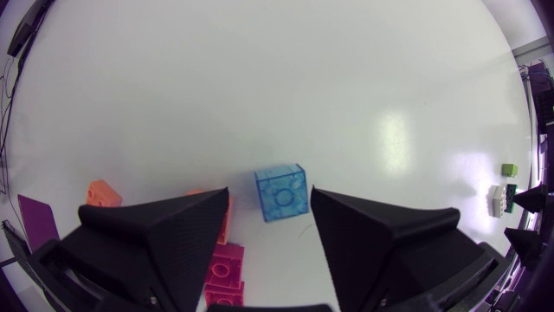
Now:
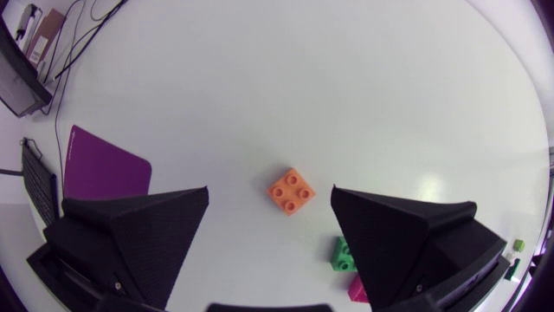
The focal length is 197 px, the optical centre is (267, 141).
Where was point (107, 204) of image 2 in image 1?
on the gripper
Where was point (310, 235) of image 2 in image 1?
hidden
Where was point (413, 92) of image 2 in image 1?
[210, 37]
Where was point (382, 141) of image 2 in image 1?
[168, 120]
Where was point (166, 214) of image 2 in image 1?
on the gripper
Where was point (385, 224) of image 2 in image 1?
on the gripper
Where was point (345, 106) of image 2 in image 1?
[126, 99]
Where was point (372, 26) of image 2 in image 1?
out of view
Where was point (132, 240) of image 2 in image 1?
on the gripper
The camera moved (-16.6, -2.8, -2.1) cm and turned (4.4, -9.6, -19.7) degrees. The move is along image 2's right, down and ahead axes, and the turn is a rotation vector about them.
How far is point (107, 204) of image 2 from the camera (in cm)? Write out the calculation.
In image 1: it moves with the camera, so can't triangulate
Depth by eye ~ 5.0 cm
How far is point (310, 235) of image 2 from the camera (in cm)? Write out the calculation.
In image 1: hidden, so can't triangulate
Depth by eye ~ 17.4 cm
